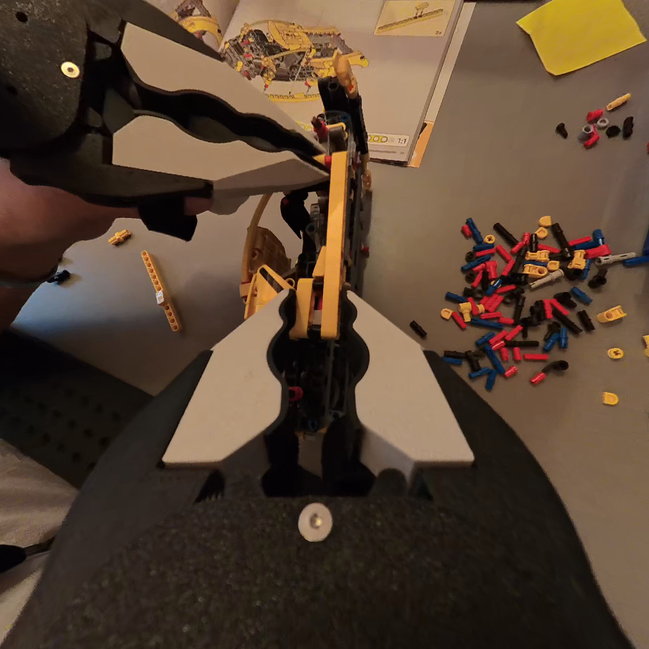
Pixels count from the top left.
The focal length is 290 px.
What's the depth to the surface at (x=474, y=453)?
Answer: 6.5 cm
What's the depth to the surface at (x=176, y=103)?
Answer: 13.6 cm
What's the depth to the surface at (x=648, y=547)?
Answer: 19.4 cm
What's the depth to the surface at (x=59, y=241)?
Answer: 18.0 cm
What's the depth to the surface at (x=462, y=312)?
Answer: 23.9 cm
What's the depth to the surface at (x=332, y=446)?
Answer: 23.9 cm
